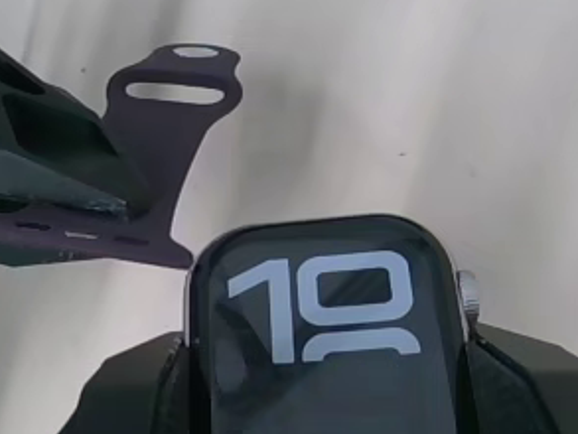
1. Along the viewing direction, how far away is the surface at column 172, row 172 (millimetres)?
Maybe 120 millimetres.
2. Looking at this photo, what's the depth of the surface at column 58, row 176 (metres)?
That's 0.10 metres.
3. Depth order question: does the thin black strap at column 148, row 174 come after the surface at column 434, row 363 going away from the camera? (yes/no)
yes
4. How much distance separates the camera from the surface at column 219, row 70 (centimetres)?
15 centimetres or so.
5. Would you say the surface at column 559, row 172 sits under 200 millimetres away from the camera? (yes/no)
yes
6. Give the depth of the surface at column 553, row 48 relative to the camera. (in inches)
Its depth is about 6 inches.
